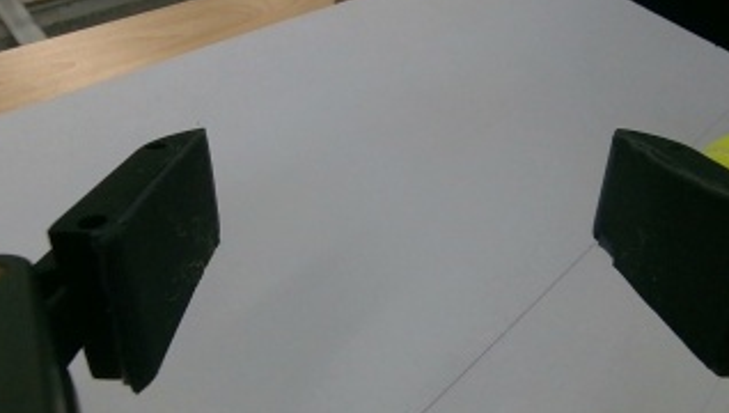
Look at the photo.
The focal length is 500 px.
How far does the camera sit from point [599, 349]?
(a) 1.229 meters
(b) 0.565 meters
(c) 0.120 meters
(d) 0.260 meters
d
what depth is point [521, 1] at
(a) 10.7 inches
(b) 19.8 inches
b
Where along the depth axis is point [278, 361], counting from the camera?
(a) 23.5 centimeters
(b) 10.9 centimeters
a
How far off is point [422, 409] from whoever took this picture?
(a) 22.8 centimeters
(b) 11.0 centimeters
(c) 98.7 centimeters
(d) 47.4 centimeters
a
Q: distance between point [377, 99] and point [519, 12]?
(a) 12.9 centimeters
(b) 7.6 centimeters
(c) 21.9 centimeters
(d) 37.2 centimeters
c
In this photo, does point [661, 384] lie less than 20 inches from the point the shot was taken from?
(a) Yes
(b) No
a
